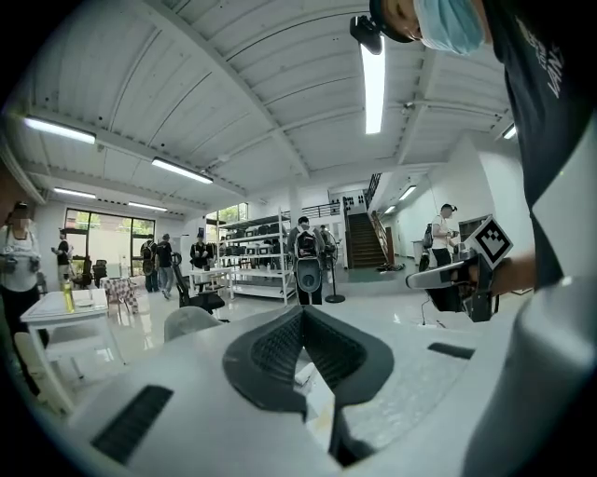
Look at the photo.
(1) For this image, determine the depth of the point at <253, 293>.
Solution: 303 cm
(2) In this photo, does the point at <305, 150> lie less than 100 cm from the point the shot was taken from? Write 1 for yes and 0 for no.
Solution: 0
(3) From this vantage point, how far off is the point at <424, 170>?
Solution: 287 cm
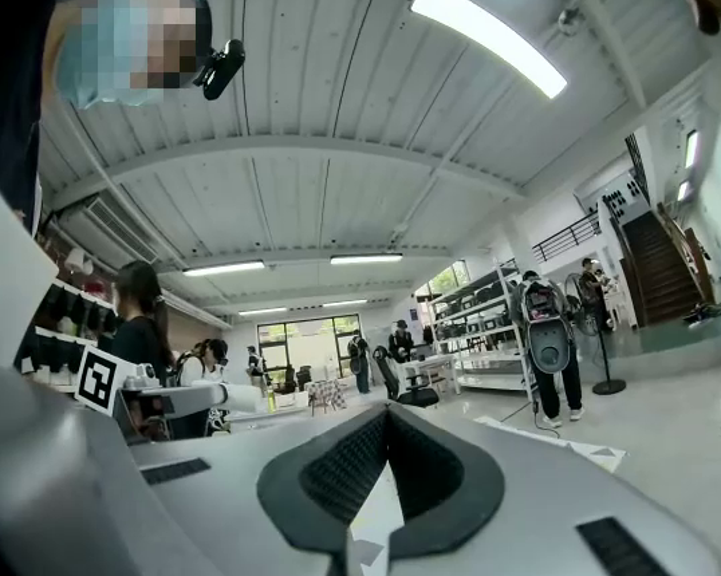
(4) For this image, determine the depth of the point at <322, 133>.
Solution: 161 cm
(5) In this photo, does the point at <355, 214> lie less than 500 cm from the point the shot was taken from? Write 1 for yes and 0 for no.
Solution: 1
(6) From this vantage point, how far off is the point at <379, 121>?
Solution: 155 cm
